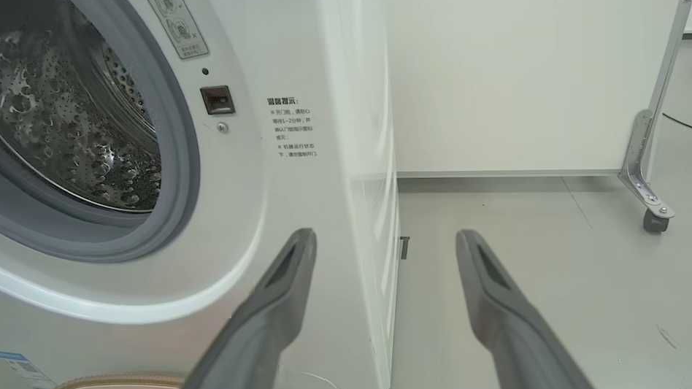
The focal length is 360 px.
Point to the castor, then give the depth in cm. If something is missing from the image, reply not visible. -> (648, 222), 75.5 centimeters
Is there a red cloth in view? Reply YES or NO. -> NO
